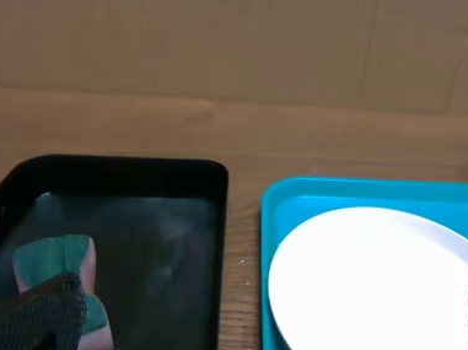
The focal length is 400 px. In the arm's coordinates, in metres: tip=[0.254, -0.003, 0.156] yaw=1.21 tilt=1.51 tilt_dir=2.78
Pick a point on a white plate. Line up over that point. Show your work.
White plate: at (377, 273)
Where the gripper would land: below the image
Error right in the image ≈ 0.094 m
Error up in the image ≈ 0.165 m
Image right, in the arm's axes = (cos(yaw), sin(yaw)) = (cos(1.21), sin(1.21)) = (0.353, 0.936)
Image up, in the arm's axes = (-sin(yaw), cos(yaw)) = (-0.936, 0.353)
Move = error right × image right + error up × image up = 0.094 × (0.353, 0.936) + 0.165 × (-0.936, 0.353) = (-0.121, 0.146) m
Target = tip + move = (0.254, -0.003) + (-0.121, 0.146) = (0.133, 0.143) m
Length of the move = √((-0.121)² + 0.146²) = 0.190 m
Lined up already (within 0.02 m)? 0.190 ≥ 0.02, so no
